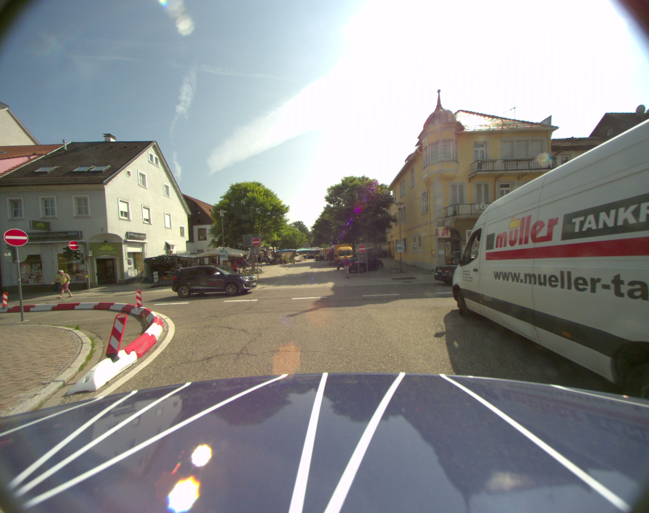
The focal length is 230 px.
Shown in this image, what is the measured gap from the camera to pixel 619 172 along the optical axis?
6.43ft

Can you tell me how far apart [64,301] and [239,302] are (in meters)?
11.8

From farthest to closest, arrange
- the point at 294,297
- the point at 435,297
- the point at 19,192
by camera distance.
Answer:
the point at 19,192
the point at 294,297
the point at 435,297

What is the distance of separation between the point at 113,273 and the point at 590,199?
2799 centimetres

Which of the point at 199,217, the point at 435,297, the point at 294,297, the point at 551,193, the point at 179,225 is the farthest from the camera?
the point at 199,217

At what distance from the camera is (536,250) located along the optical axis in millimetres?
2891

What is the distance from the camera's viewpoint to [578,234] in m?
2.25

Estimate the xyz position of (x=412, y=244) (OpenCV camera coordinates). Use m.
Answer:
(8.96, -1.47, 23.49)

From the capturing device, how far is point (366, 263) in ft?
58.0

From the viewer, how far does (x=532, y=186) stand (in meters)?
3.20

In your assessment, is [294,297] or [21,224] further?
[21,224]

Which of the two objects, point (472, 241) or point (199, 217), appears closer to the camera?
point (472, 241)

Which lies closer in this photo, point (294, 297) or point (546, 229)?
point (546, 229)

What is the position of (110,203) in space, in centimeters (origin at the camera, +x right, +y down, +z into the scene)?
(-1596, -415, 1690)

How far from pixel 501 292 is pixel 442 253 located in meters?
14.9

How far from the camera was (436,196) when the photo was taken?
17.2m

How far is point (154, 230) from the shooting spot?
71.5ft

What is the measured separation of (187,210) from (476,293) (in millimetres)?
31787

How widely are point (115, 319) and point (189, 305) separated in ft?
7.89

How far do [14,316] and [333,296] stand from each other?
13500 millimetres

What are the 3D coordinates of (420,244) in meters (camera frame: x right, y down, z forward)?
(8.86, -1.33, 21.22)

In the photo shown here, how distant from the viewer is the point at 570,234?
2.42 meters

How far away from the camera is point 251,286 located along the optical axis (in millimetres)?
11685
